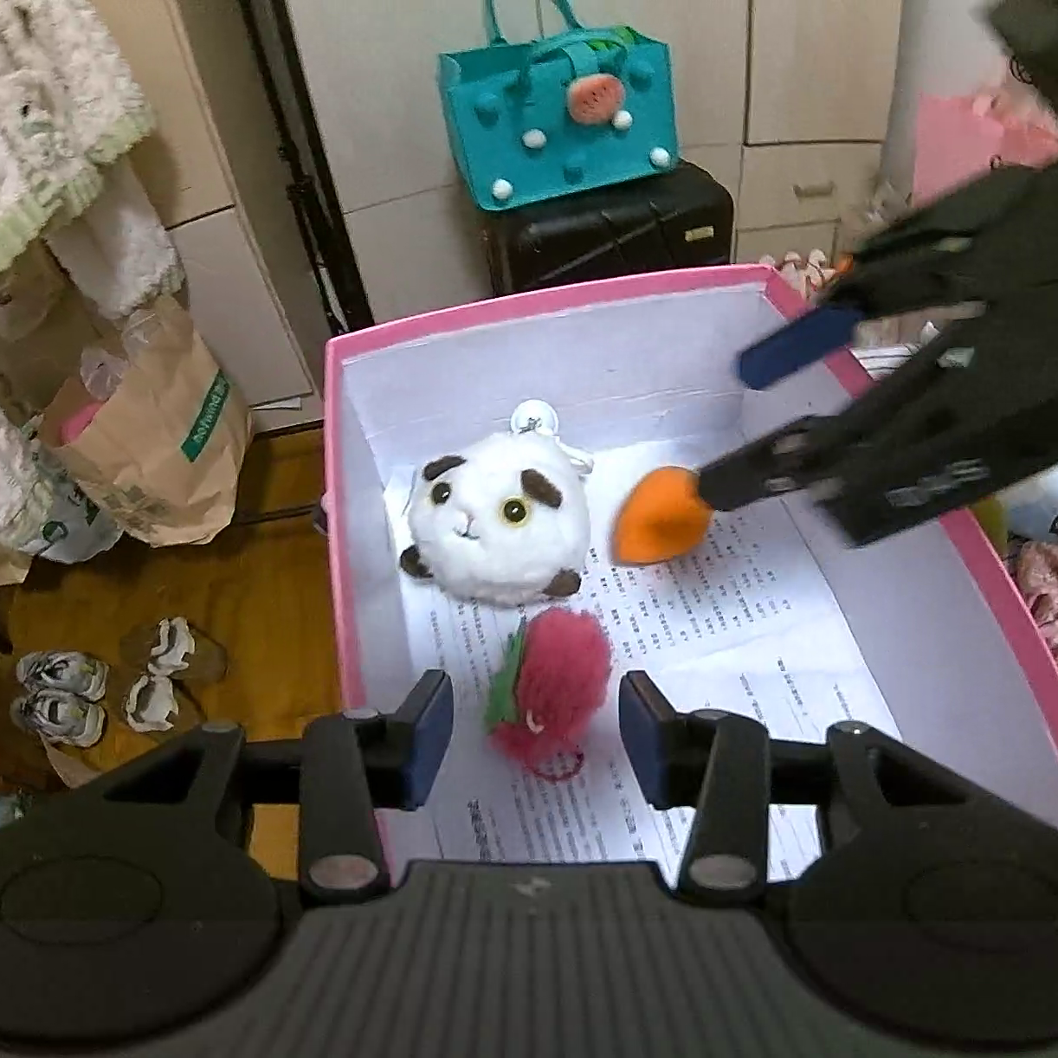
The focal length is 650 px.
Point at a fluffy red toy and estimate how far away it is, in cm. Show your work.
Pixel: (551, 686)
Endpoints: (501, 672), (599, 707)
Span in the image = √((599 - 501)² + (707 - 672)²) = 104 px
Actual span ≈ 3.9 cm
Depth = focal length × actual span / span in the image = 650 × 3.9 / 104 = 24.4 cm
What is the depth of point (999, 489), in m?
0.117
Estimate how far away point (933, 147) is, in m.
0.775
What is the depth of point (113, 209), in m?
0.765
